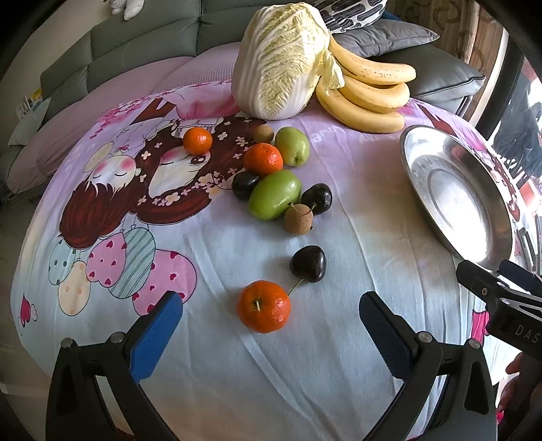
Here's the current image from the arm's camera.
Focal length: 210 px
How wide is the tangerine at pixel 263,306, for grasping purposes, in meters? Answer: 0.038 m
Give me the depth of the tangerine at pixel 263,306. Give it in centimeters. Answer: 13.1 cm
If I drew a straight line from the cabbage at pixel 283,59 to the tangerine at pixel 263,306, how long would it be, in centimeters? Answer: 24.2 cm
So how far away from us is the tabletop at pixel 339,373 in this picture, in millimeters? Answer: 125 mm
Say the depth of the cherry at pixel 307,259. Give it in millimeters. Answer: 154 mm
